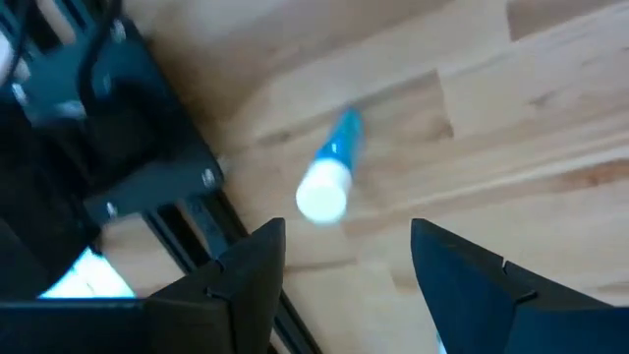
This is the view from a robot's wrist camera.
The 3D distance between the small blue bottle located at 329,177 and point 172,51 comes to 15.4 cm.
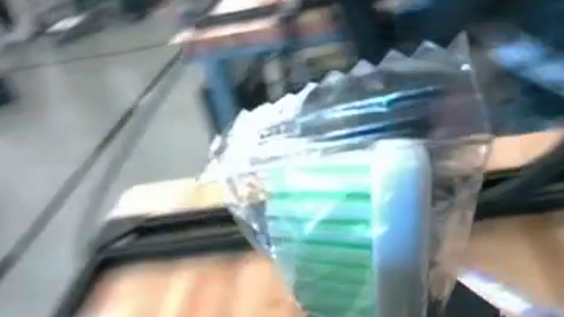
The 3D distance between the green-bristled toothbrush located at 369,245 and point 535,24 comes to 20.6 cm.
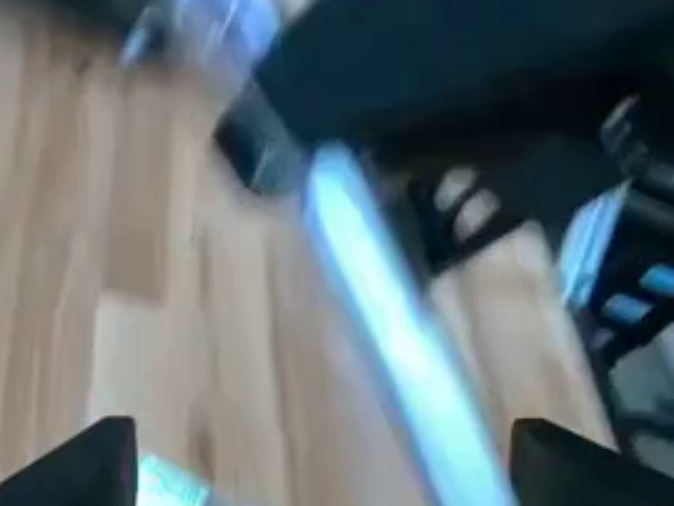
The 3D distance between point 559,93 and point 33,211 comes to 30.0 cm.
